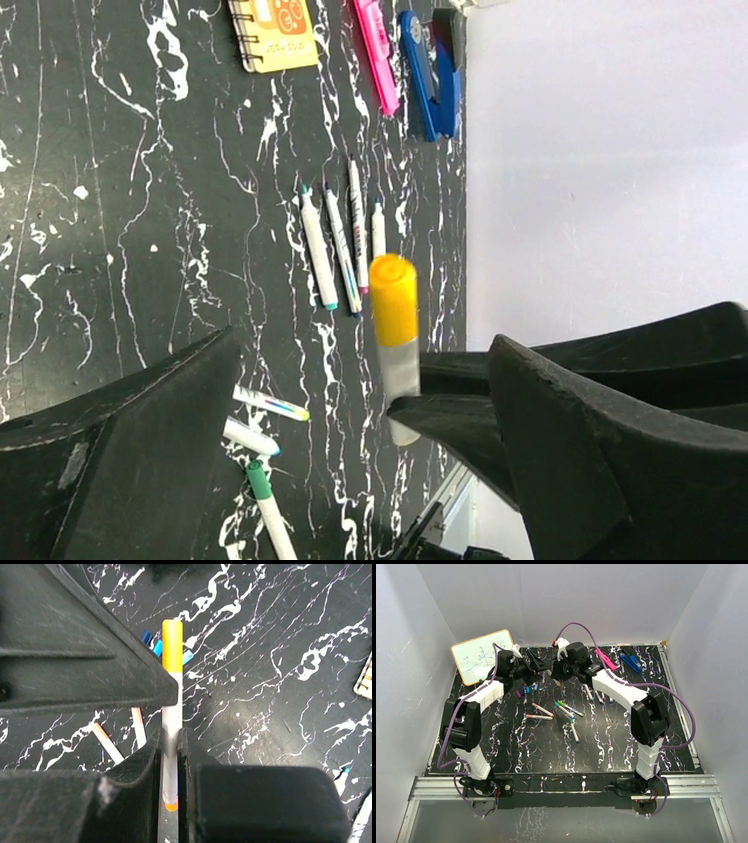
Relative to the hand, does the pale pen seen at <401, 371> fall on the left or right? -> right
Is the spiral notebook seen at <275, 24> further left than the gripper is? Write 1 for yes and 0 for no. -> 1
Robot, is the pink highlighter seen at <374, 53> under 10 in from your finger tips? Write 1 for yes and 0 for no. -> 0
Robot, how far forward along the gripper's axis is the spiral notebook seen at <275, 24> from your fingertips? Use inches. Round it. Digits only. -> 10
